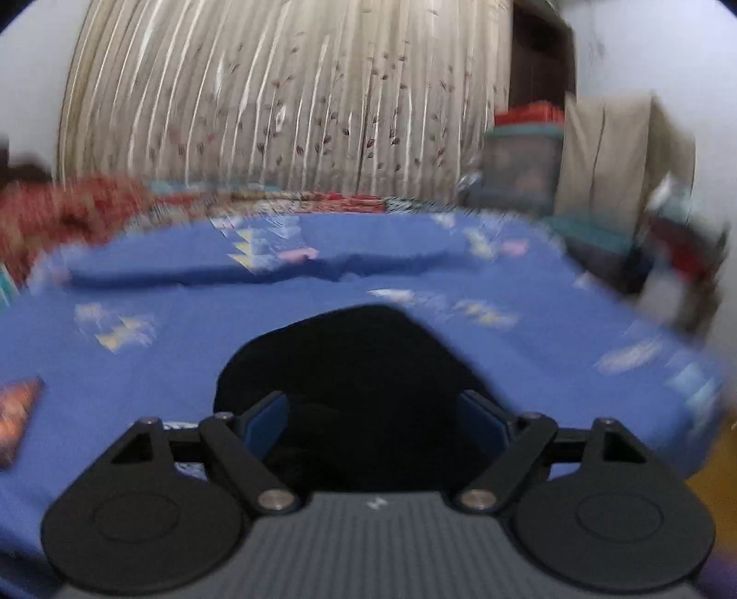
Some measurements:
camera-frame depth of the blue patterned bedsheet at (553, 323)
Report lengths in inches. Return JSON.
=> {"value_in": 20.4}
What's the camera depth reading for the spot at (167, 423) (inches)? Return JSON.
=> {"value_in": 9.9}
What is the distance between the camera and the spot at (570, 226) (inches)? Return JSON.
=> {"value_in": 34.6}
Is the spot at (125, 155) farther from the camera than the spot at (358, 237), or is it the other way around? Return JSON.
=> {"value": "spot at (125, 155)"}
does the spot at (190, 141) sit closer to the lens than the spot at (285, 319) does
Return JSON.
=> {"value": false}
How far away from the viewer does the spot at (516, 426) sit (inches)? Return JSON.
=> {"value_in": 3.9}
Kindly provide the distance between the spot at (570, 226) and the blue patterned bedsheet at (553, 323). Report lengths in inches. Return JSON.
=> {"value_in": 21.0}
